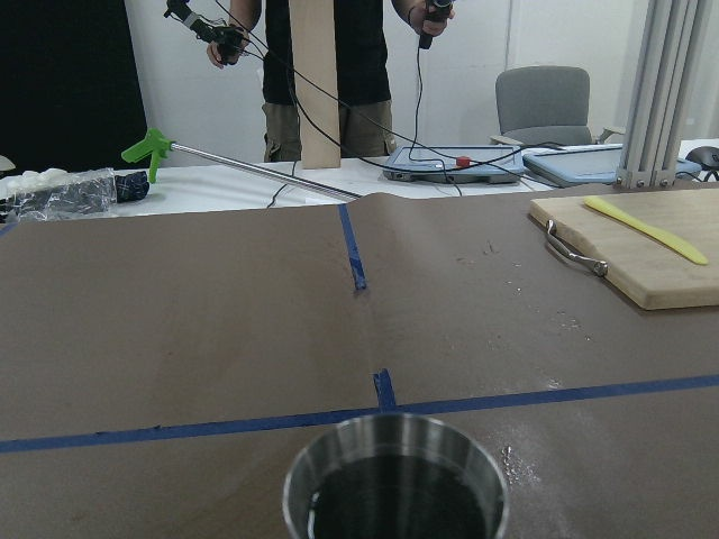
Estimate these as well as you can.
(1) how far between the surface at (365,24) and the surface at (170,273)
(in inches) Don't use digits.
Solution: Forty-eight inches
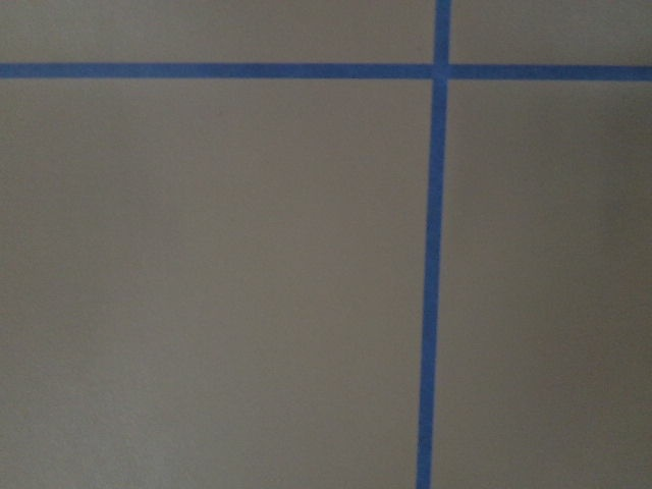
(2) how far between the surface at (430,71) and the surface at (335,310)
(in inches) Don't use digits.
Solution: Seven inches
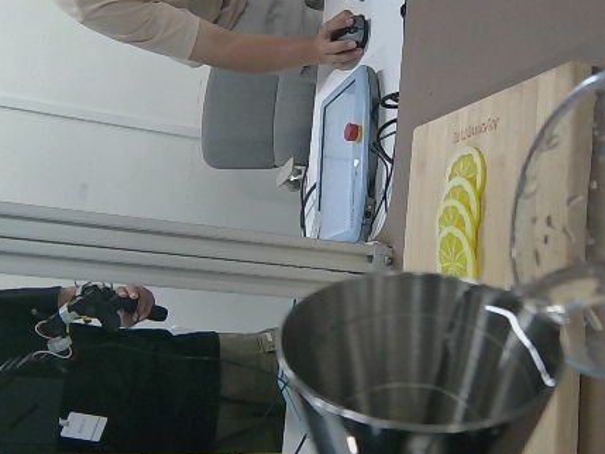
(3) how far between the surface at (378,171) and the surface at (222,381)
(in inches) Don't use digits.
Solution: Thirty-two inches
